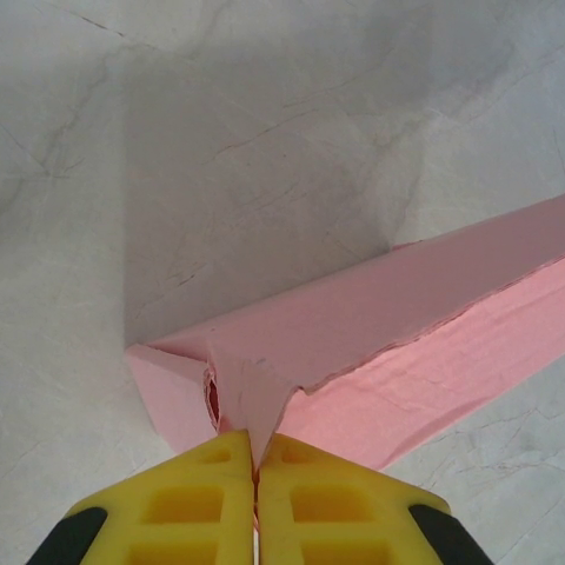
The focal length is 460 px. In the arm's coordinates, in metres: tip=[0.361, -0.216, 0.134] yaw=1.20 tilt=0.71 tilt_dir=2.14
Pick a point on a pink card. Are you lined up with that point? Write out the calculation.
Pink card: at (413, 303)
Where the gripper would land if it went straight down: (138, 396)
Offset right in the picture ~ 0.038 m
Offset up in the picture ~ 0.032 m
Picture right, in the arm's axes = (cos(yaw), sin(yaw)) = (cos(1.20), sin(1.20)) = (0.362, 0.932)
Picture up, in the arm's axes = (-sin(yaw), cos(yaw)) = (-0.932, 0.362)
Move = offset right * picture right + offset up * picture up = 0.038 * (0.362, 0.932) + 0.032 * (-0.932, 0.362) = (-0.016, 0.047) m
Target = tip + move = (0.361, -0.216) + (-0.016, 0.047) = (0.345, -0.169) m
Length of the move = sqrt((-0.016)**2 + 0.047**2) = 0.050 m
Lined up (within 0.02 m)? 0.050 >= 0.02, so no
